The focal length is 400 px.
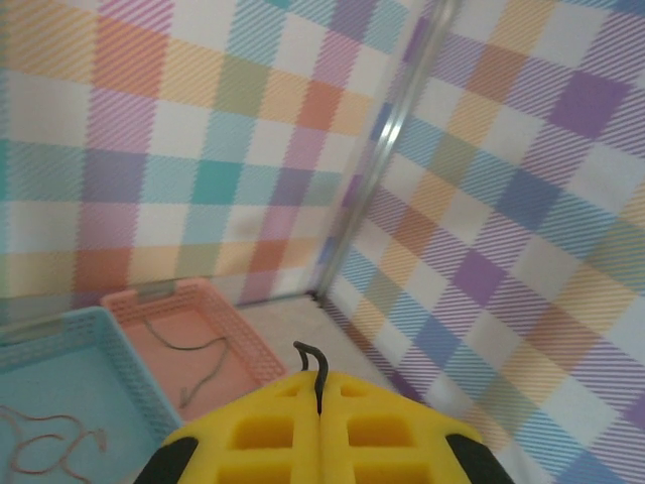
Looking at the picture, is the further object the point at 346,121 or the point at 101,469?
the point at 346,121

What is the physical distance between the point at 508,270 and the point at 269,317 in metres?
0.518

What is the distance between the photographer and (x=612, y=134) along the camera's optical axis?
61.4 centimetres

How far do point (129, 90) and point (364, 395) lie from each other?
599 millimetres

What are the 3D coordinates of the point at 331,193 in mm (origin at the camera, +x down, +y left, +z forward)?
(-117, -33, 928)

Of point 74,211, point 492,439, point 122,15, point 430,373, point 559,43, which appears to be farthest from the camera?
point 430,373

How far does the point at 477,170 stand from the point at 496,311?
27.6 centimetres

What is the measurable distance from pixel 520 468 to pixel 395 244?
504 millimetres

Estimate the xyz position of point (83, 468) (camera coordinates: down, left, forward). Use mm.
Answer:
(295, 307, 514)

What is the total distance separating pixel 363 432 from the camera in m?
0.072

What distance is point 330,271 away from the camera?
1.061 metres

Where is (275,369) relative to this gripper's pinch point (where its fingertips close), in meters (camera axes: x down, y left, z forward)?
(0.188, 0.074, 0.608)

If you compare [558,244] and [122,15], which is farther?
[558,244]

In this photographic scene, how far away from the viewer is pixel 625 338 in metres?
0.614

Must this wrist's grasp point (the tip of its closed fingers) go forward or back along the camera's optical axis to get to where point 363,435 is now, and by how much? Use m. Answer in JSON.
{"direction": "back", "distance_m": 0.020}

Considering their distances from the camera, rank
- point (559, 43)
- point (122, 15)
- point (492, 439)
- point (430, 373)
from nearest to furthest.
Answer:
point (122, 15)
point (559, 43)
point (492, 439)
point (430, 373)

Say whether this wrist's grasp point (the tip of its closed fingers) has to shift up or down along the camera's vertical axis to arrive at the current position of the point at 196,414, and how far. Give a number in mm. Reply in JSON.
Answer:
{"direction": "down", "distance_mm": 244}

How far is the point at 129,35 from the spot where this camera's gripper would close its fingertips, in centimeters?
57.9

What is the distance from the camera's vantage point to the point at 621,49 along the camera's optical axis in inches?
23.67

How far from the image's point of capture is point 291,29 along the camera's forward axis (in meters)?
0.645

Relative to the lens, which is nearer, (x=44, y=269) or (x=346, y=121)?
(x=44, y=269)

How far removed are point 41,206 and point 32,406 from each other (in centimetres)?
28.7

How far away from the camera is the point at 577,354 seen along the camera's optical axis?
2.175ft

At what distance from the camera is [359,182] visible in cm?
96.3

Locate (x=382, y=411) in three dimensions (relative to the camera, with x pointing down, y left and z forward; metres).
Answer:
(0.030, -0.012, 0.071)

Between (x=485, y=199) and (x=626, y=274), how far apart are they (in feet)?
0.852

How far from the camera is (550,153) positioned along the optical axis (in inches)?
26.74
